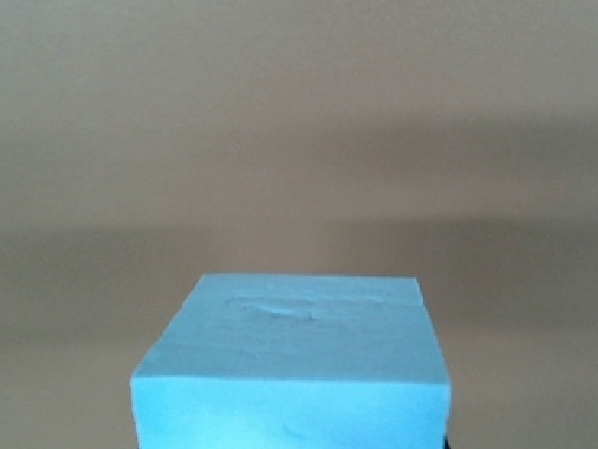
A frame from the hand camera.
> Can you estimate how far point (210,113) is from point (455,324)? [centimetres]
18.9 centimetres.
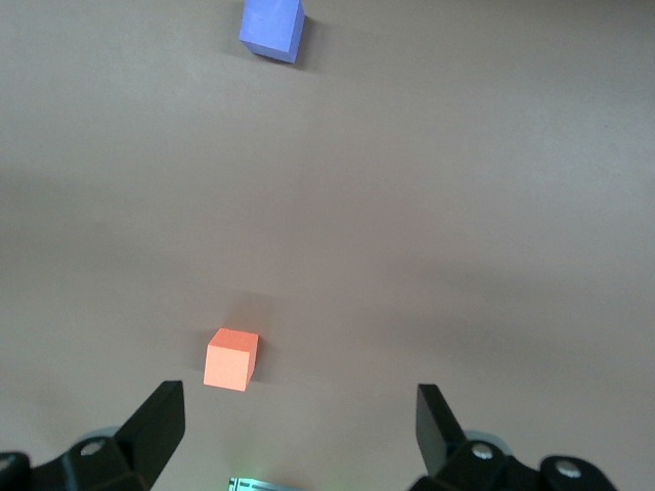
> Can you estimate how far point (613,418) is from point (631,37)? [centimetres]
55.7 centimetres.
